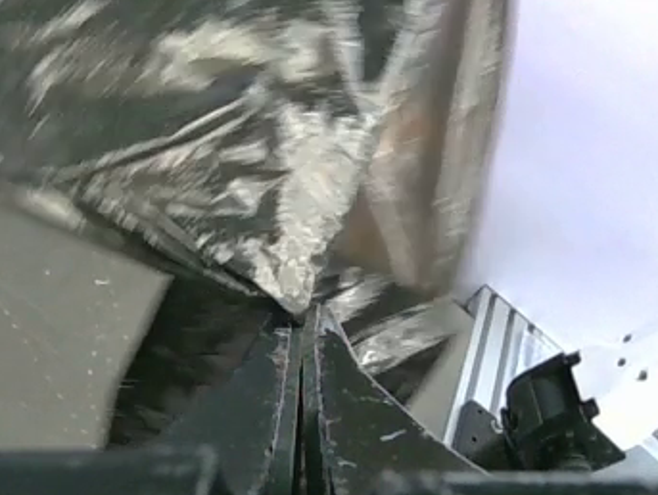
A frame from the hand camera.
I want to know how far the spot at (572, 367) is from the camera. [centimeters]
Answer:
57.8cm
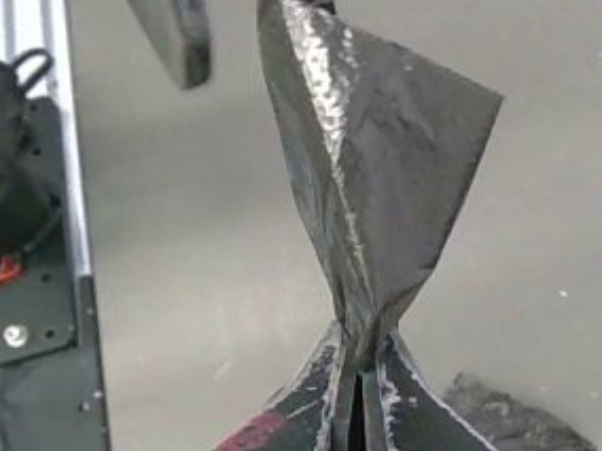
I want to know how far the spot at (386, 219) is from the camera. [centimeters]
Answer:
10.7cm
